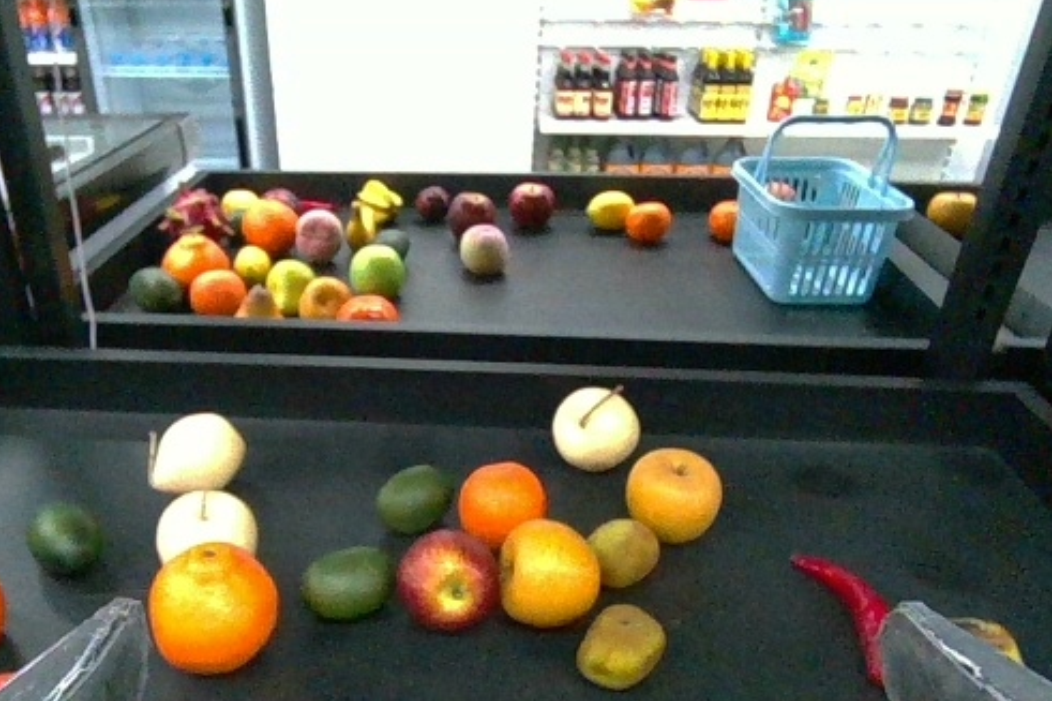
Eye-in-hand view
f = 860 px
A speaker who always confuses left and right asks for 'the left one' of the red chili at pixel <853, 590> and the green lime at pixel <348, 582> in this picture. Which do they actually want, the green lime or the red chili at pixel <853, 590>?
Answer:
the red chili
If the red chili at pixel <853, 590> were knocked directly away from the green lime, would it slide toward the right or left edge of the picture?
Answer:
right
